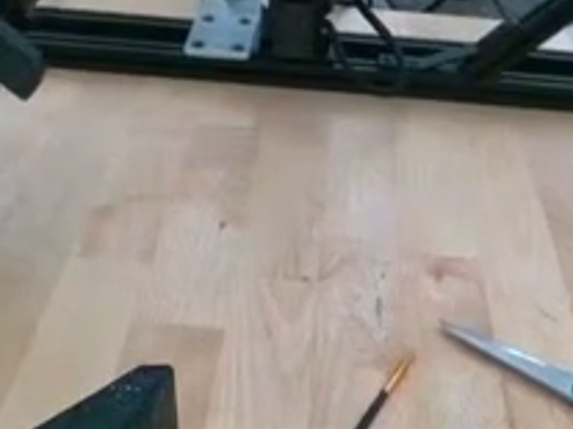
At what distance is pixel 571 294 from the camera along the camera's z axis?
1.635 ft

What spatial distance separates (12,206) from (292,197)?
0.169 m

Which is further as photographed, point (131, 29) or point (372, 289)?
point (131, 29)

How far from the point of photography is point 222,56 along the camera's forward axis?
2.262 ft

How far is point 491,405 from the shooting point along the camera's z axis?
0.423 metres

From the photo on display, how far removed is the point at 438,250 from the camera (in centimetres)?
52.8

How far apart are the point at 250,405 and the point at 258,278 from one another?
0.097 m

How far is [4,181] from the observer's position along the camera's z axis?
0.562 meters

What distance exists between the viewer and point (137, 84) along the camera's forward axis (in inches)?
26.85

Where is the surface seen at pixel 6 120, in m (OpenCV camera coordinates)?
(-0.193, -0.065, 0.626)

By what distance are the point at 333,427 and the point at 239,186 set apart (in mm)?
206

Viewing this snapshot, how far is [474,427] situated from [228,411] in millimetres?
114

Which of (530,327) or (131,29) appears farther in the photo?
(131,29)

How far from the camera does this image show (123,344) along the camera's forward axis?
0.445 metres

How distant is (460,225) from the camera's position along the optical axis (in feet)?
1.801

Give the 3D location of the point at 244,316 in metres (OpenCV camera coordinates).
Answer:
(-0.021, 0.054, 0.468)

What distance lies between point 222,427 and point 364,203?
205 millimetres

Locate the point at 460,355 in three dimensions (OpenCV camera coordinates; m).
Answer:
(0.089, 0.072, 0.452)

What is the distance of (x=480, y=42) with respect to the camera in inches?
27.44

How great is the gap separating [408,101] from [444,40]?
0.106 meters
